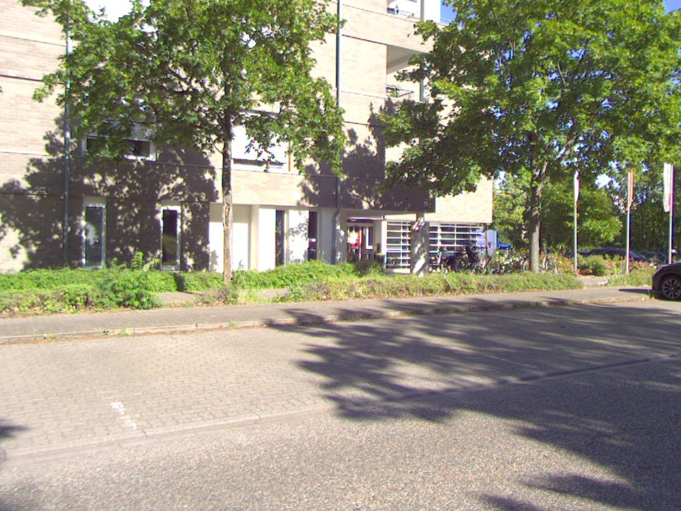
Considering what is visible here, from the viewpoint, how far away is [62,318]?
30.2 ft

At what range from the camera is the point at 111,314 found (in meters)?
9.70

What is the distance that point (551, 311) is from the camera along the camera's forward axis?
39.4ft

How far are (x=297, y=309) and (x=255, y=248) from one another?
8356 mm

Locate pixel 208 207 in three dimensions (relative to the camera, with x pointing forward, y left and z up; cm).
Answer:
(1883, 424, 147)

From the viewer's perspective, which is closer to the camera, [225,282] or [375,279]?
[225,282]

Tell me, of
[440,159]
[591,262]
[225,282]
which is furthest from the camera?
[591,262]

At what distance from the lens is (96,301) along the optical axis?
10664 mm

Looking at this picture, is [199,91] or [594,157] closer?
[199,91]

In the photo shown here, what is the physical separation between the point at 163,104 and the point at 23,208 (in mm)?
4554

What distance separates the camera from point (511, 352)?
26.6ft

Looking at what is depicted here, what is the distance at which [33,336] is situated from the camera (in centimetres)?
812

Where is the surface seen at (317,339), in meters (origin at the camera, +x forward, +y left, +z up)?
(8.53, 0.34, -1.15)

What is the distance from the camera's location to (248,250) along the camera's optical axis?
19.5 m

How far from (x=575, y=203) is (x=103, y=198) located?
20756mm

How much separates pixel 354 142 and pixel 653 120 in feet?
30.7

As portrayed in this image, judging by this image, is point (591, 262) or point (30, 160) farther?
point (591, 262)

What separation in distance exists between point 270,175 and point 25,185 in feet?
23.4

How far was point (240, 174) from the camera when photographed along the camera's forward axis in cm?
1843

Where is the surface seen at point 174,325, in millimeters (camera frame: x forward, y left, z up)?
(9314, 2612, -1047)

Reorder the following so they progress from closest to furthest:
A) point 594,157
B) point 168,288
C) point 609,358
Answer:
point 609,358 < point 168,288 < point 594,157

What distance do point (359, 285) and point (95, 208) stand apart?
797cm

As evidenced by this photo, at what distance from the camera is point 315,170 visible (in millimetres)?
19835
